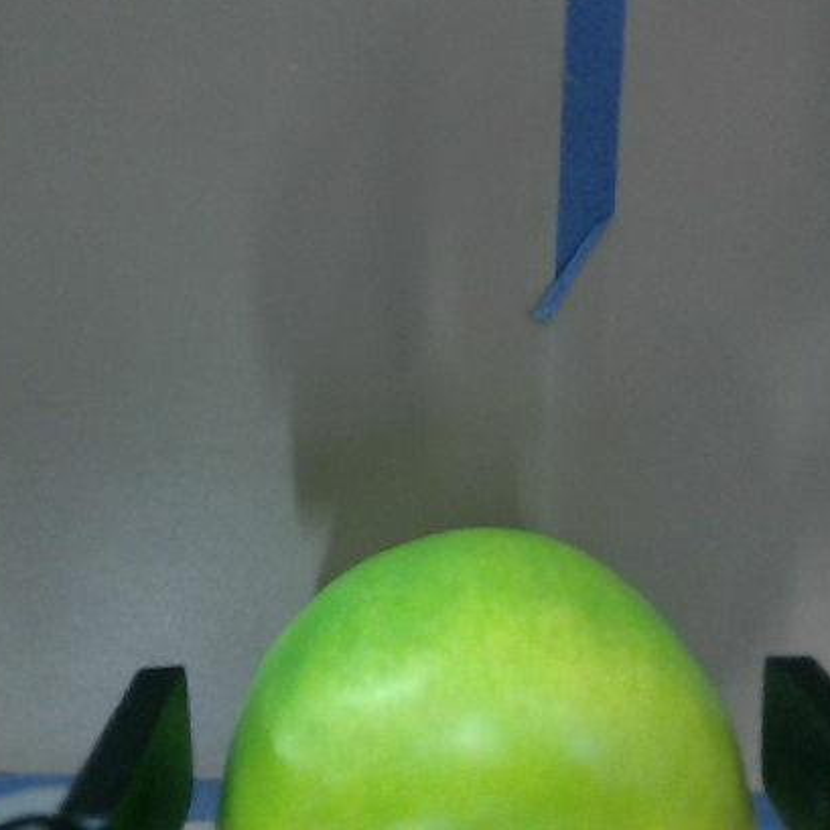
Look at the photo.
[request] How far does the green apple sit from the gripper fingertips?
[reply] approximately 28 mm
